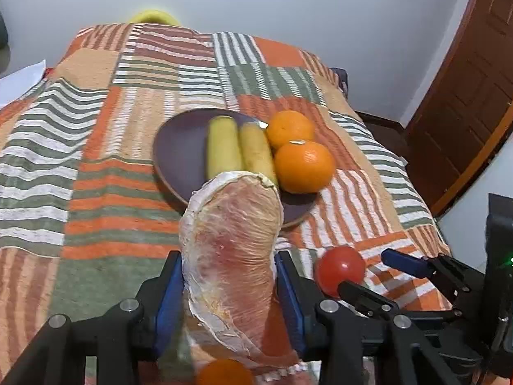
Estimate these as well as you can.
Q: Can you estimate how wide the peeled pomelo wedge at (231, 224) actually is?
A: 41 millimeters
Q: Which one is closer to the lens, the purple plate at (181, 139) or the peeled pomelo wedge at (231, 224), in this image?
A: the peeled pomelo wedge
Q: Tell me how far it is between the striped patchwork bedspread at (49, 213) and the purple plate at (181, 139).
A: 166 millimeters
